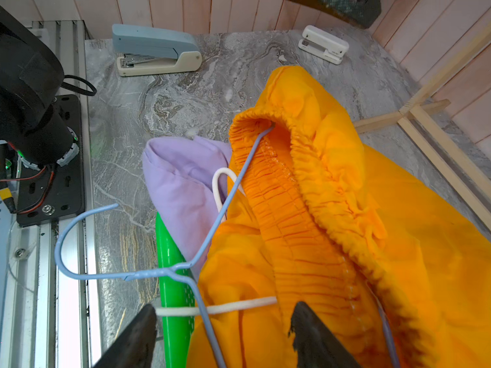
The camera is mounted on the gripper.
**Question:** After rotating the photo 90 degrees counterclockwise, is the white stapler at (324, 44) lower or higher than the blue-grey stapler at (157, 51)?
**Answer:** higher

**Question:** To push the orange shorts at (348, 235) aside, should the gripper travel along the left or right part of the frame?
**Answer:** right

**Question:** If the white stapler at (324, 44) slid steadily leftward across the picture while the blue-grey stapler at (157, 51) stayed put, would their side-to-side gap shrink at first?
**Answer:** yes

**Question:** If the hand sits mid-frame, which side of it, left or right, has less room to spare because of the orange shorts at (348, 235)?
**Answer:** right

